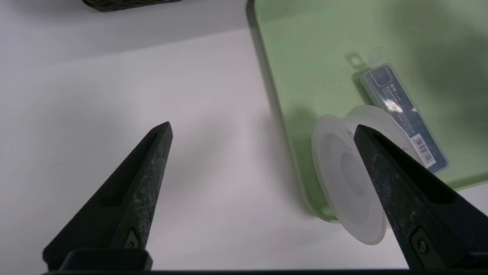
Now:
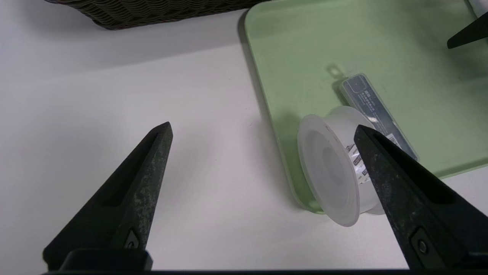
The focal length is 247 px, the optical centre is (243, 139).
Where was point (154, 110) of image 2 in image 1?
[153, 103]
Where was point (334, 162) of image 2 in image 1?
[354, 169]
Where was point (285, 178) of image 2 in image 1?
[296, 181]
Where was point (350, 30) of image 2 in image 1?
[375, 13]
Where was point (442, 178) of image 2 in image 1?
[475, 185]
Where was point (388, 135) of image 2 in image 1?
[415, 135]
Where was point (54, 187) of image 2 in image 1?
[45, 187]
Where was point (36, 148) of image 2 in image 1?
[26, 144]
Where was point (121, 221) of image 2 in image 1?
on the gripper
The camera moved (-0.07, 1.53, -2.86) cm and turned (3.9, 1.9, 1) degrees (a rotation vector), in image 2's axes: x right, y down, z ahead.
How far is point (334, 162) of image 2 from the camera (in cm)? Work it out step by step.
Match in image 1: (354, 169)
Lens distortion: small
Corrected for the turn = (354, 169) rotated by (-3.9, -1.9, -1) degrees = (346, 184)
Disparity in y = 184 - 162 = 22 px
Pixels from centre = 184 - 139 = 45 px
Depth = (focal length * move down - pixels from centre * move ahead) / disparity = (247 * 1.53 - 45 * (-2.86)) / 22 = (377.91 - (-128.7)) / 22 = 506.61 / 22 = 23.0 cm
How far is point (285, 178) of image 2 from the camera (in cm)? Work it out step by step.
Match in image 1: (296, 181)
Lens distortion: small
Corrected for the turn = (296, 181) rotated by (-3.9, -1.9, -1) degrees = (289, 197)
Disparity in y = 197 - 178 = 19 px
Pixels from centre = 197 - 139 = 58 px
Depth = (focal length * move down - pixels from centre * move ahead) / disparity = (247 * 1.53 - 58 * (-2.86)) / 19 = (377.91 - (-165.88)) / 19 = 543.79 / 19 = 28.6 cm
